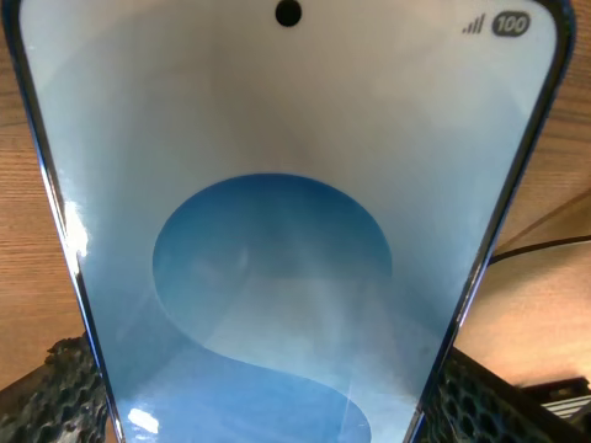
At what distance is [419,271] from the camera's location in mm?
73

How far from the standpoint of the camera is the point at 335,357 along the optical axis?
8.1cm

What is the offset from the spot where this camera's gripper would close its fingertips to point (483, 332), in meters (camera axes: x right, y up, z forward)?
(0.170, -0.064, 0.262)

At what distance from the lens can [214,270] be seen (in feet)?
0.23

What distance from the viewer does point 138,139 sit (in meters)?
0.06

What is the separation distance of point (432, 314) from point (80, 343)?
0.07 metres

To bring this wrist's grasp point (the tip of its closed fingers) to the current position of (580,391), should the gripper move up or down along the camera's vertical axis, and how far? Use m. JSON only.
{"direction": "down", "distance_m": 0.179}

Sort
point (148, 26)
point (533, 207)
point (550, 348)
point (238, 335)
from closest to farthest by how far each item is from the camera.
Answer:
1. point (148, 26)
2. point (238, 335)
3. point (533, 207)
4. point (550, 348)

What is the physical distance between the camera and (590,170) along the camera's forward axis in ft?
0.83

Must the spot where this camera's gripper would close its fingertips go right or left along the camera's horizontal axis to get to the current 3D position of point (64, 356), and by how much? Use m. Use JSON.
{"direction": "left", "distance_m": 0.039}

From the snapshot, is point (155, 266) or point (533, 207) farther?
point (533, 207)

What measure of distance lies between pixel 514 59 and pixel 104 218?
0.07 metres

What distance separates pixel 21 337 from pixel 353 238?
223mm

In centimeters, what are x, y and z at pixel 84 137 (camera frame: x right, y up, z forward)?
(-3.2, 1.3, 5.8)

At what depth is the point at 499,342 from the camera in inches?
14.94

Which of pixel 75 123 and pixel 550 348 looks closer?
pixel 75 123

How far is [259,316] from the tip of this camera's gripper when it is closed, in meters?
0.03

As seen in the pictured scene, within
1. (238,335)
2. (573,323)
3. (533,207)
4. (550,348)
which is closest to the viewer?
(238,335)

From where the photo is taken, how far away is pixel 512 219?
262mm

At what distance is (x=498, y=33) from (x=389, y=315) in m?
0.05

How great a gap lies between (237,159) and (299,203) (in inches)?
0.50

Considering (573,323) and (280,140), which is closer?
(280,140)

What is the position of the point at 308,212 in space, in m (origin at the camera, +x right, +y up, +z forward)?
(0.002, 0.002, 0.067)

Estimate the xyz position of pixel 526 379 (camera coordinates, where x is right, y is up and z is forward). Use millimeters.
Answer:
(261, -180, 464)

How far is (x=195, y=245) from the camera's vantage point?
0.07 meters

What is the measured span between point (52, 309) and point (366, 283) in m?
0.20

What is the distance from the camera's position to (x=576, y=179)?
253mm
